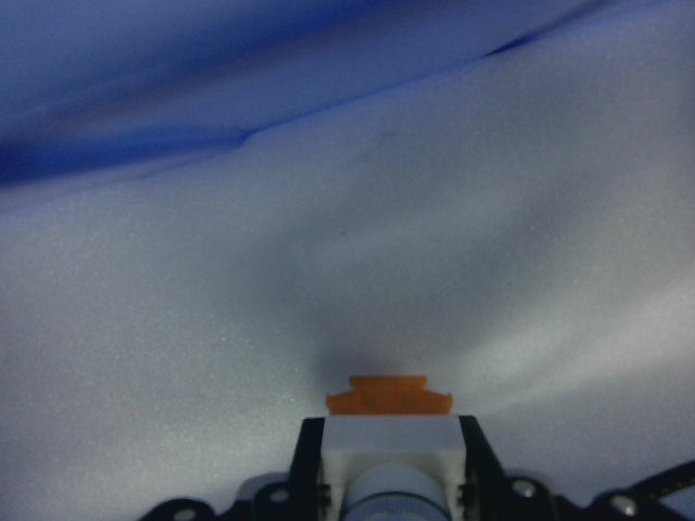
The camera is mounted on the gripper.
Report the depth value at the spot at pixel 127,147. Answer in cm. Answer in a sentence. Relative to the camera, the spot at pixel 127,147 sits at a depth of 17.1cm.
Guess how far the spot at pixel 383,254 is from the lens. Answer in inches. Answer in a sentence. The spot at pixel 383,254 sits 7.1in from the camera.
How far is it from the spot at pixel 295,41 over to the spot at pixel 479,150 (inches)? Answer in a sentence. Measured in 3D, the distance from the spot at pixel 295,41 to the spot at pixel 479,150 is 2.8in.
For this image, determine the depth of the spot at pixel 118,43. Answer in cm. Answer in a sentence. The spot at pixel 118,43 is at a depth of 16.3cm.
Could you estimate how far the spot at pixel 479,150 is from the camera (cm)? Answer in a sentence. Seen from the camera, the spot at pixel 479,150 lies at a depth of 17.2cm.
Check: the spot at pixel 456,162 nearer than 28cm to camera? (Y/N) Y
